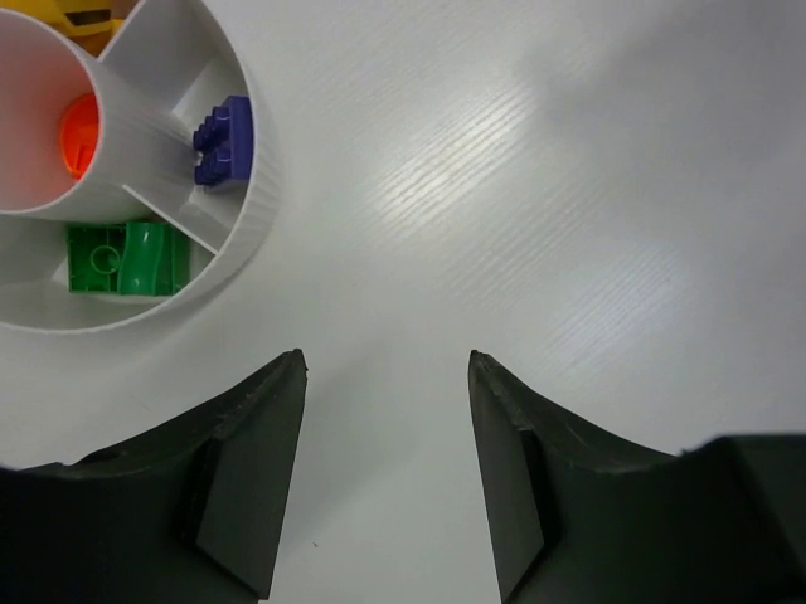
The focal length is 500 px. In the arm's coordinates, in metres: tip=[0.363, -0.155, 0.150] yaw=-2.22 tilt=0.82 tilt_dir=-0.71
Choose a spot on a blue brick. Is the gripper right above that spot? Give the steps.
Blue brick: at (224, 142)
Where the gripper would land: (377, 322)
Error right in the picture ≈ -0.063 m
Error up in the picture ≈ 0.081 m
Picture right, in the arm's axes = (cos(yaw), sin(yaw)) = (cos(-2.22), sin(-2.22)) = (-0.605, -0.797)
Picture up, in the arm's axes = (-sin(yaw), cos(yaw)) = (0.797, -0.605)
Move = error right × picture right + error up × picture up = -0.063 × (-0.605, -0.797) + 0.081 × (0.797, -0.605) = (0.103, 0.001) m
Goal = tip + move = (0.363, -0.155) + (0.103, 0.001) = (0.466, -0.154) m
Distance to move = √(0.103² + 0.001²) = 0.103 m
Lined up (within 0.02 m)? 0.103 ≥ 0.02, so no
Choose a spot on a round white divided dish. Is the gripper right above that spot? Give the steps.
Round white divided dish: at (239, 239)
Where the gripper would land: (377, 322)
Error right in the picture ≈ -0.057 m
Error up in the picture ≈ 0.042 m
Picture right, in the arm's axes = (cos(yaw), sin(yaw)) = (cos(-2.22), sin(-2.22)) = (-0.605, -0.797)
Picture up, in the arm's axes = (-sin(yaw), cos(yaw)) = (0.797, -0.605)
Move = error right × picture right + error up × picture up = -0.057 × (-0.605, -0.797) + 0.042 × (0.797, -0.605) = (0.068, 0.020) m
Goal = tip + move = (0.363, -0.155) + (0.068, 0.020) = (0.431, -0.135) m
Distance to move = √(0.068² + 0.020²) = 0.071 m
Lined up (within 0.02 m)? 0.071 ≥ 0.02, so no
